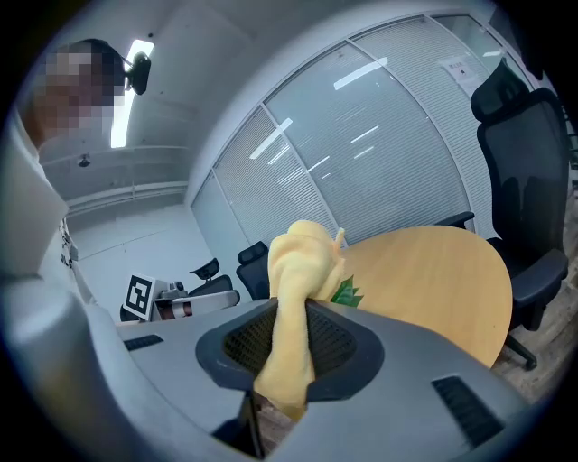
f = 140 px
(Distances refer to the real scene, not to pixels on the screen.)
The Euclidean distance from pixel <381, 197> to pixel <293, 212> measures 77.3 cm.
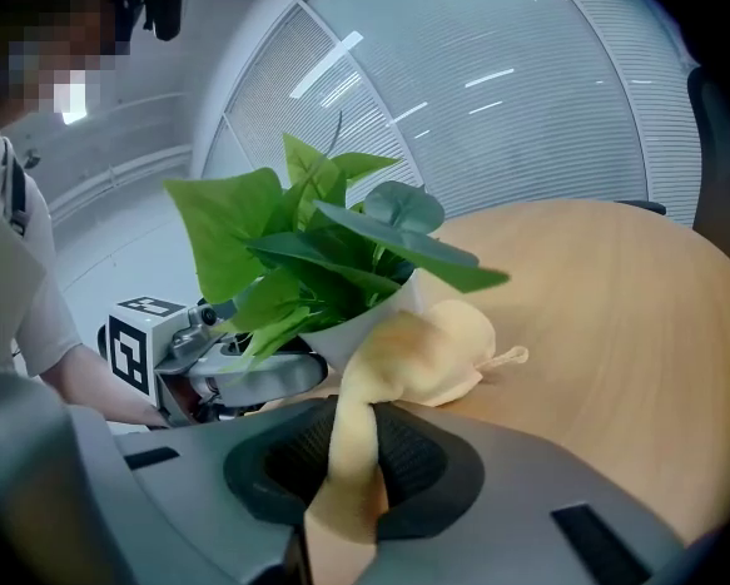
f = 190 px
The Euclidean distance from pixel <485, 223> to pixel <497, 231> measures 11.6 cm.
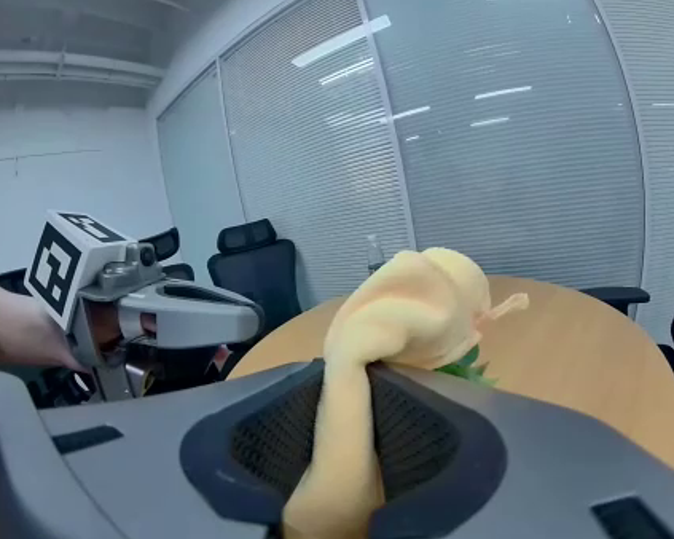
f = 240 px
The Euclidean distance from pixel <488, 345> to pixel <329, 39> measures 151.0 cm.
